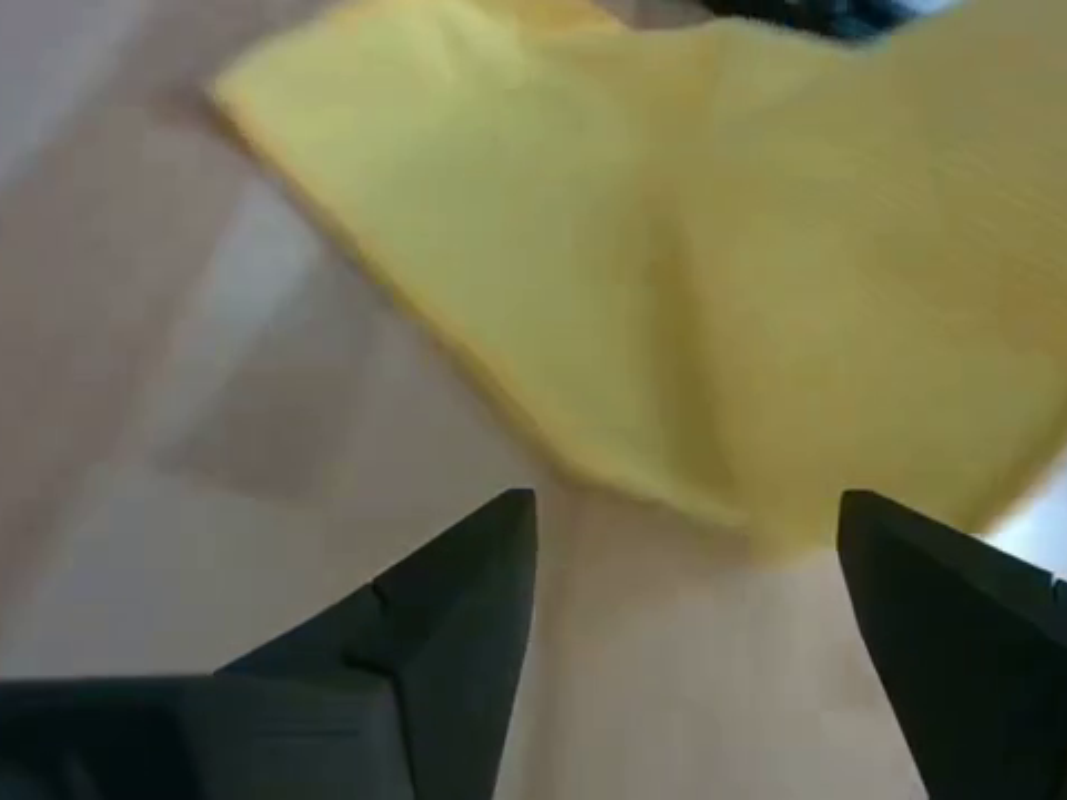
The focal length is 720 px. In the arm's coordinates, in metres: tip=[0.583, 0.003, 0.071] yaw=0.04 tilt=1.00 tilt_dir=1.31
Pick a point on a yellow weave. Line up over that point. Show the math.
Yellow weave: pixel (536, 145)
Where the gripper would land: (546, 642)
Gap right in the image: about -0.020 m
Gap up in the image: about 0.151 m
Image right, in the arm's axes = (cos(yaw), sin(yaw)) = (cos(0.04), sin(0.04)) = (0.999, 0.040)
Image up, in the arm's axes = (-sin(yaw), cos(yaw)) = (-0.040, 0.999)
Move = gap right * image right + gap up * image up = -0.020 * (0.999, 0.040) + 0.151 * (-0.040, 0.999) = (-0.026, 0.150) m
New position = tip + move = (0.583, 0.003) + (-0.026, 0.150) = (0.557, 0.153) m
Distance to move = sqrt((-0.026)^2 + 0.150^2) = 0.152 m
Lined up before the move (within 0.02 m)? 0.152 >= 0.02, so no
